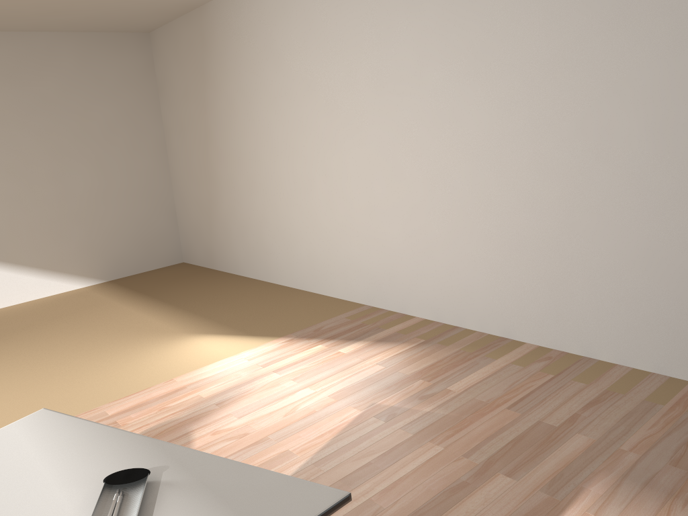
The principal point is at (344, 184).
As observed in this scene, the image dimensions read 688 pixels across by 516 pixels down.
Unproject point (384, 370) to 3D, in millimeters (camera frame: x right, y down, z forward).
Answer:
(221, 1008, 3211)

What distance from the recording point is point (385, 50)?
12.6ft

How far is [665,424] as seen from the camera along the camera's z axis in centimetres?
237

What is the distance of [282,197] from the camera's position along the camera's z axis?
5062 mm

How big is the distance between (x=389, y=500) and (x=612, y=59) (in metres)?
2.12

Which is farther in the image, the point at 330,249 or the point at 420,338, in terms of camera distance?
the point at 330,249

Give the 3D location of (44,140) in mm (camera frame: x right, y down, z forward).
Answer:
(-3007, -442, 5926)

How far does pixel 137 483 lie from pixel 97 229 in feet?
18.3

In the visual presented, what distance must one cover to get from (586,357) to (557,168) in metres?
0.99

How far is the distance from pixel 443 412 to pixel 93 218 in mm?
4756

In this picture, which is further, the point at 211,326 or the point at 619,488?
the point at 211,326

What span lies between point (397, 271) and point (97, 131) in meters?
3.86

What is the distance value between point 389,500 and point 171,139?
5218 mm

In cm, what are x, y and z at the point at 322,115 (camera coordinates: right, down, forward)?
(-16, -53, 447)

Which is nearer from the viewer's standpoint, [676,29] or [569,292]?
[676,29]

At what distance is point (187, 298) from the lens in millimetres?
5215

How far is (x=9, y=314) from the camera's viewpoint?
543cm

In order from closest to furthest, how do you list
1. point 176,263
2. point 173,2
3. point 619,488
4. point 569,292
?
point 619,488 < point 569,292 < point 173,2 < point 176,263

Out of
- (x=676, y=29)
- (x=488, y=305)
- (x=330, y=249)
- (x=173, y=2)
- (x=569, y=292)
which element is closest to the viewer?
(x=676, y=29)

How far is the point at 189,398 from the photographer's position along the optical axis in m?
3.15

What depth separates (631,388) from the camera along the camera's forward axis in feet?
8.87

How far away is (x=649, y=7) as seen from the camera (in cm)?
259

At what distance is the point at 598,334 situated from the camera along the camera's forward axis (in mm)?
3010
